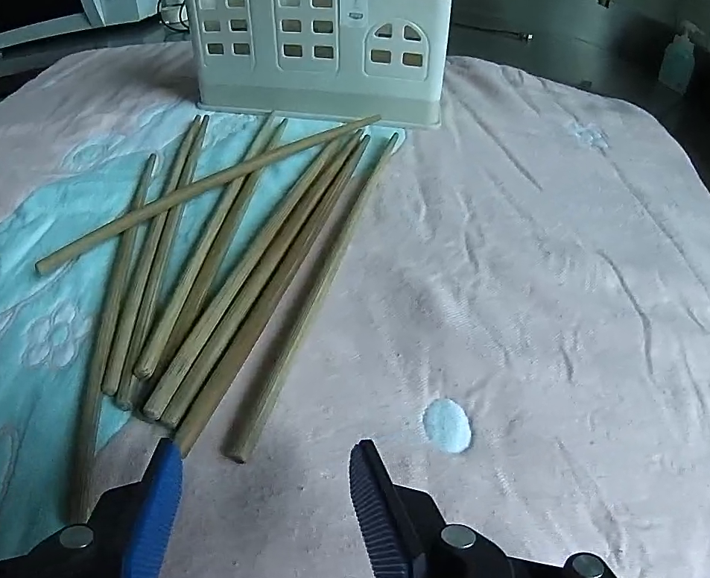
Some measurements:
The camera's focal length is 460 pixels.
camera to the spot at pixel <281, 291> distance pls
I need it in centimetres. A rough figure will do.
around 20 cm
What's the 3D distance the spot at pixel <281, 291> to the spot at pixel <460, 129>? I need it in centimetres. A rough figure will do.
around 22 cm
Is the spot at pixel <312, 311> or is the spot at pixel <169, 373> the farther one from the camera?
the spot at pixel <312, 311>
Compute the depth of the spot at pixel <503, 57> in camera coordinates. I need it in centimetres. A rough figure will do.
around 58 cm
